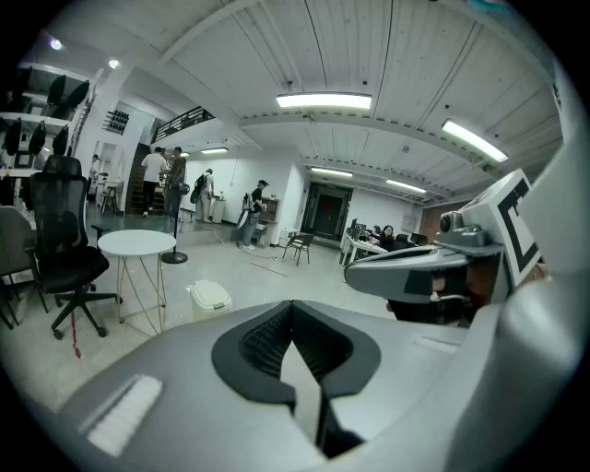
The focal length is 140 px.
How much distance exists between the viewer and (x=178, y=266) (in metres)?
1.528

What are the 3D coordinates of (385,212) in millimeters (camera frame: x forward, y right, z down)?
(4547, 3485, -749)

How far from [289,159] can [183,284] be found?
11.697ft

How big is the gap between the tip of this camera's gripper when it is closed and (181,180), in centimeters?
216.8

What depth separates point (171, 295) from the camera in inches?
39.90

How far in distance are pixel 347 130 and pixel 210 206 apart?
162.84 inches

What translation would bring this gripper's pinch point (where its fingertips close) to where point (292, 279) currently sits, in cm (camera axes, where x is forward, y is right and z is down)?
(197.6, 0.8, 67.8)

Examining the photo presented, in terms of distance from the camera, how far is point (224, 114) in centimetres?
208.1

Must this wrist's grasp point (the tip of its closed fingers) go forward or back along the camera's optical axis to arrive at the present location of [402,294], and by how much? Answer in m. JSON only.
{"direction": "back", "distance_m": 0.032}

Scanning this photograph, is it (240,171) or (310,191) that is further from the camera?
(310,191)

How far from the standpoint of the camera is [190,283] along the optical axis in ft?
4.295

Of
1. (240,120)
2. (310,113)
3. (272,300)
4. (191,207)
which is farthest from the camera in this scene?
(191,207)

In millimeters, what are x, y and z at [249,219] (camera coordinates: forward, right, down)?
(2900, -905, -275)

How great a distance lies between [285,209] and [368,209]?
10.364 ft

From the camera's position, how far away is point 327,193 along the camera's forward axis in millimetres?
4998

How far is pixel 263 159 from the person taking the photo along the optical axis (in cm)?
369.8

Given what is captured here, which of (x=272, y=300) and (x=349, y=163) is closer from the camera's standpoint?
(x=272, y=300)

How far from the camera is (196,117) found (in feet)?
9.922

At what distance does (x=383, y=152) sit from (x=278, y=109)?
2.420m

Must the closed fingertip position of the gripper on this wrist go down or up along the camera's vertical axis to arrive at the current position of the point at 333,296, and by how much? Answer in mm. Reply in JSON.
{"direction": "down", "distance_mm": 844}

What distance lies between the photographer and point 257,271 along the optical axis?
6.859 ft

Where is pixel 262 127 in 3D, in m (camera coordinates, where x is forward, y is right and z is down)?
(2.680, -0.664, -2.385)

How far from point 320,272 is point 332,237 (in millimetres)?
2578

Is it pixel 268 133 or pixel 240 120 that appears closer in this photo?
pixel 240 120

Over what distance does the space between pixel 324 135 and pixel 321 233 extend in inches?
129.98

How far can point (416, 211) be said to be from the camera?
421.2 centimetres

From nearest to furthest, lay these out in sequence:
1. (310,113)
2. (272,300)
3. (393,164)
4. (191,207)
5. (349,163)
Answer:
(272,300) < (310,113) < (393,164) < (349,163) < (191,207)
